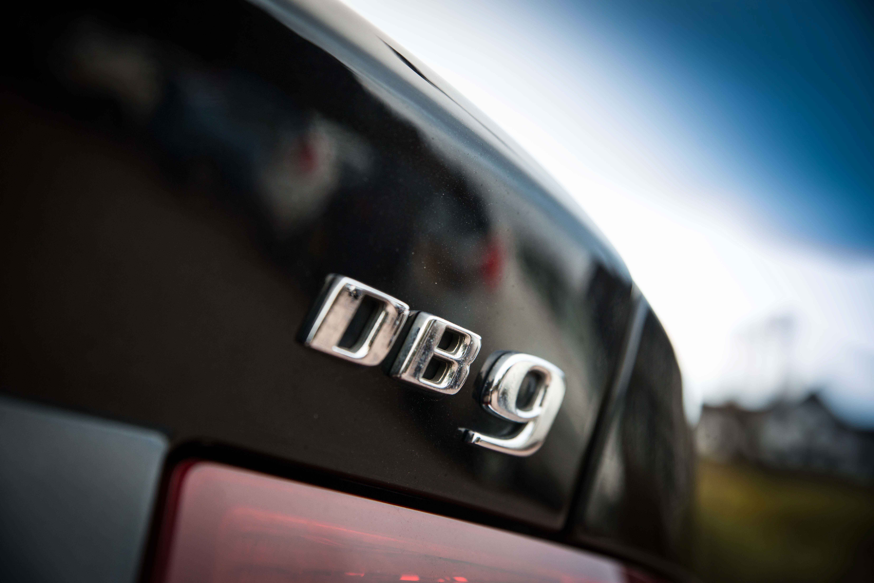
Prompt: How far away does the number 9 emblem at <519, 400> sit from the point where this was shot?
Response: 21.6 centimeters.

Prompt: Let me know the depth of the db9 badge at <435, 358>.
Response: 19.2 centimeters.

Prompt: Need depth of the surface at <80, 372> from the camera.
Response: 15.2 centimeters.

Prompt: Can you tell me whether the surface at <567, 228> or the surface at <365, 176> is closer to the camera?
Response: The surface at <365, 176>.

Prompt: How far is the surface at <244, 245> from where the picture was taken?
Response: 16.1 centimeters.

